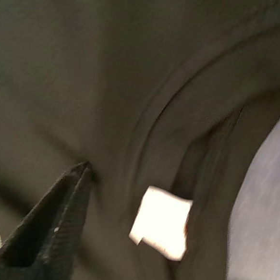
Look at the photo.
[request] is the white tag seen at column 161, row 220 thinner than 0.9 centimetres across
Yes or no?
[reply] No
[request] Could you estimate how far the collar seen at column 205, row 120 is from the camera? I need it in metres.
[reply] Around 0.104 metres.
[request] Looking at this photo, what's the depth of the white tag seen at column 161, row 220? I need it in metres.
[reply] The depth is 0.129 metres.
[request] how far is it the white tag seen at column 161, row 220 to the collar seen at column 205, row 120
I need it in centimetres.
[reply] 4.7 centimetres or so.
